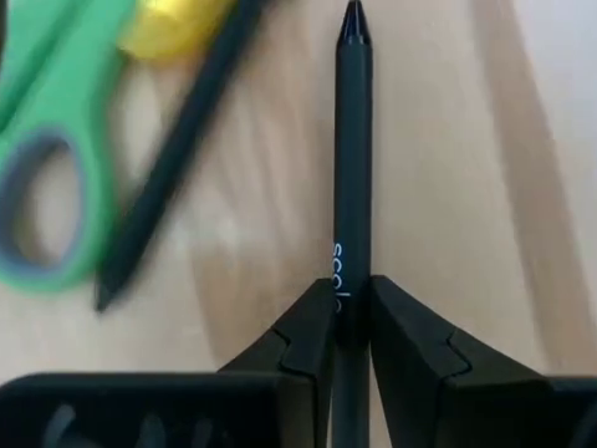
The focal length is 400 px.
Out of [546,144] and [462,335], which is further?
[546,144]

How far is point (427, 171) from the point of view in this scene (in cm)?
11.0

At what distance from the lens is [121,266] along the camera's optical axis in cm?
11.2

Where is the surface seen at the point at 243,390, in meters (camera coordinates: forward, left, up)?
(0.034, 0.005, -0.014)

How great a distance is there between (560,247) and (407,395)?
6.8 centimetres

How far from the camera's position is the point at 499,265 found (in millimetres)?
109

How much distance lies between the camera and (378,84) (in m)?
0.110

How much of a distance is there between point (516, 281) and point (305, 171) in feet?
0.217

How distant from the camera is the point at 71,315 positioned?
0.121 metres

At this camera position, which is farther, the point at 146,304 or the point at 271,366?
the point at 146,304

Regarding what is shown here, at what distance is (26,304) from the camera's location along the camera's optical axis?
12.3 cm

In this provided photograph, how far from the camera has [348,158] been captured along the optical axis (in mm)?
99

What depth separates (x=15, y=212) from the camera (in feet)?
0.393

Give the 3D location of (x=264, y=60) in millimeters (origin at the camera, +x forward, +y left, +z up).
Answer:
(113, 9, 46)

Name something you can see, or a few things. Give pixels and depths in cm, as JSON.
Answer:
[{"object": "barrel", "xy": [351, 269], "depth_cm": 9.8}, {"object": "black pen", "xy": [171, 162], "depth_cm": 10.9}]

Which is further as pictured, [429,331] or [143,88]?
[143,88]

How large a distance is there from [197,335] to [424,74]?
98 mm

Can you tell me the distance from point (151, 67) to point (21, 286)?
7.1 cm
